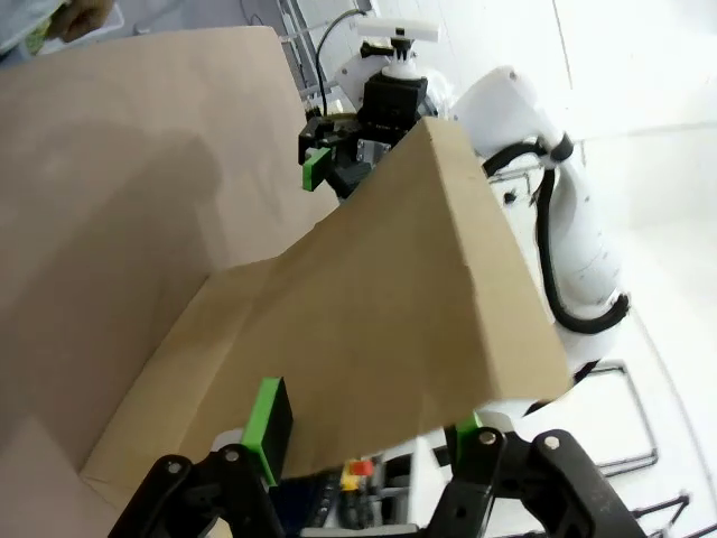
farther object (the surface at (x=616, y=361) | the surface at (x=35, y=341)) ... The surface at (x=616, y=361)
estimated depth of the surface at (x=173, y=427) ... 21 cm
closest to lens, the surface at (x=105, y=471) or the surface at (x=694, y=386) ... The surface at (x=105, y=471)
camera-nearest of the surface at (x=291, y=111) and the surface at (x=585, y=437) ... The surface at (x=291, y=111)
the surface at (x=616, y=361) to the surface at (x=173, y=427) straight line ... 328 cm
